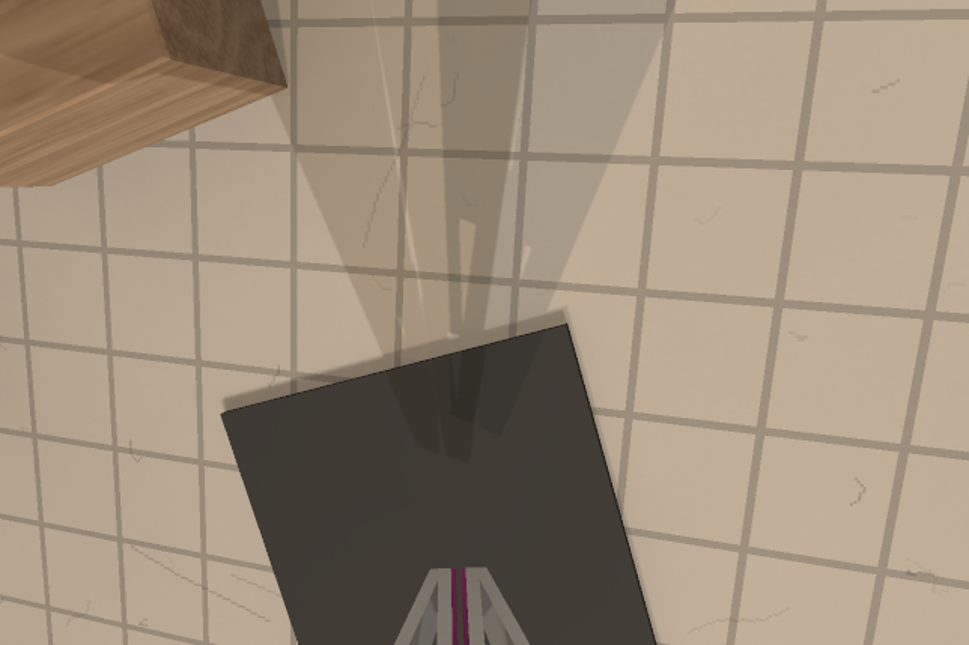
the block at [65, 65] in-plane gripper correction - 6 cm left, 9 cm up
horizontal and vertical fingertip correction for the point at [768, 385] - 5 cm right, 3 cm up
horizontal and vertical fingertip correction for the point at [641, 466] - 3 cm right, 2 cm up
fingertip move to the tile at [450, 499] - 0 cm left, 1 cm up, 2 cm forward
